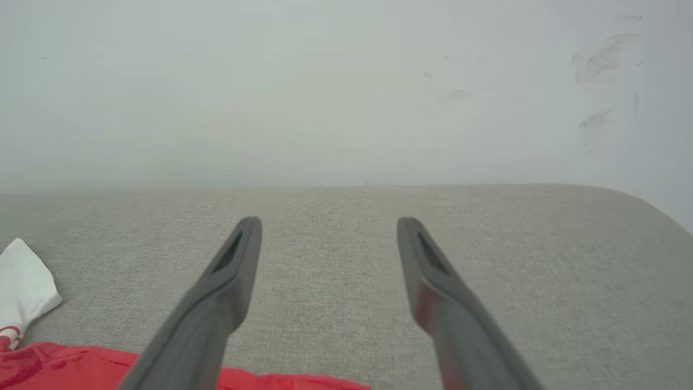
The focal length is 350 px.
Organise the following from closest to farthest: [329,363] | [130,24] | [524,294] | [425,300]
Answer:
1. [425,300]
2. [329,363]
3. [524,294]
4. [130,24]

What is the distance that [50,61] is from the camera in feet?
1.699

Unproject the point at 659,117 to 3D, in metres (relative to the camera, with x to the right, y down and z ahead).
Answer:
(0.462, -0.115, 0.518)

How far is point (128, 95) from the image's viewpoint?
0.542 metres

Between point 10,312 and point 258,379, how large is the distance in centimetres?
23.6

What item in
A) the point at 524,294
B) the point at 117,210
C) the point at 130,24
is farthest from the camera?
the point at 130,24

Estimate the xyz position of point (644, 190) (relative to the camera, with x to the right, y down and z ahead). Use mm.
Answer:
(494, -7, 582)

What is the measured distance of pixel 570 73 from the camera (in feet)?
1.628

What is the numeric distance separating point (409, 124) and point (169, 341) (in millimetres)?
521

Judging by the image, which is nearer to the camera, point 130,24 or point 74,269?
point 74,269

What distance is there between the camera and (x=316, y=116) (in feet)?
1.795

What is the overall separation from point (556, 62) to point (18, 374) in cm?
66.5

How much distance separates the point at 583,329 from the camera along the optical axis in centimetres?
24.8

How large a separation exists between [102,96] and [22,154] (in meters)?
0.252

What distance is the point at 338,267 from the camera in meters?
0.303

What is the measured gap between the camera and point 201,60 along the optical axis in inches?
20.05

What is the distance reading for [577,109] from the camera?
20.50 inches

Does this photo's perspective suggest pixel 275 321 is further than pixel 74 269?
No

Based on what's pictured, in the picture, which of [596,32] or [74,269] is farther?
[596,32]

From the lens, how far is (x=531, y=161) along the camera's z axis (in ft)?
1.864

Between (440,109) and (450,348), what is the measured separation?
0.506 meters

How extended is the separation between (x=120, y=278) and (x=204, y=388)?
29.8 cm

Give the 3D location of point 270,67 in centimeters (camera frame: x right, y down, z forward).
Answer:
(-11.5, -19.2, 51.1)
